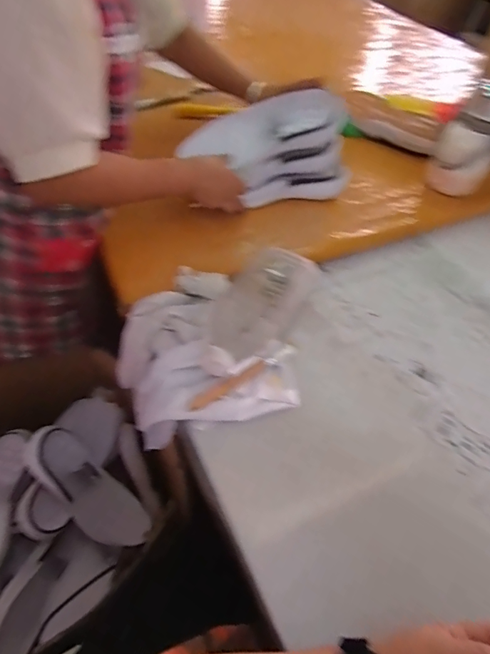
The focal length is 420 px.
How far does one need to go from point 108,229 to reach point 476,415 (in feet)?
1.952

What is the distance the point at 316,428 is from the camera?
523 mm

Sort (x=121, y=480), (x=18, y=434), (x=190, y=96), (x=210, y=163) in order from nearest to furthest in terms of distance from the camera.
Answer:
(x=210, y=163) < (x=18, y=434) < (x=121, y=480) < (x=190, y=96)

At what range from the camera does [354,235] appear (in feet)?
2.544

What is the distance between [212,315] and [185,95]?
70.9 cm

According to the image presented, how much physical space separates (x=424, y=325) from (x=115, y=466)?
2.306 ft

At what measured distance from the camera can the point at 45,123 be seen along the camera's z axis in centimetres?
48.1

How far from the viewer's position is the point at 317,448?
0.510m

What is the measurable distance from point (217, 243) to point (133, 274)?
0.153m

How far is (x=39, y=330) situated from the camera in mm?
714

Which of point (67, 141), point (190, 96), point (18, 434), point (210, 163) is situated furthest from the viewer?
point (190, 96)

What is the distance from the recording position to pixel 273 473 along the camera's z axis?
19.19 inches

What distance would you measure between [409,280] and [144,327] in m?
0.466

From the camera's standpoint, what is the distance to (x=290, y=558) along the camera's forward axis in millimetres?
433

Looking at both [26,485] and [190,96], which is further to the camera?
[190,96]

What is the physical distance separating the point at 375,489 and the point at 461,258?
1.791 ft

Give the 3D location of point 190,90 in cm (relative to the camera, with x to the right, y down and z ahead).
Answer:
(-13.2, -57.0, 103.1)

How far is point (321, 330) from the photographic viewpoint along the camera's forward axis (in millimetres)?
619

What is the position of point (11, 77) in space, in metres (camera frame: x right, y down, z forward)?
(-0.248, -0.263, 0.445)

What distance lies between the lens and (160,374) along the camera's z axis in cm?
53.8

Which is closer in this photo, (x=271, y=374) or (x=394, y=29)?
(x=271, y=374)

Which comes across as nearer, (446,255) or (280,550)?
(280,550)

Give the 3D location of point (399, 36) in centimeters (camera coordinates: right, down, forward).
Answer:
(52.8, -99.6, 149.8)
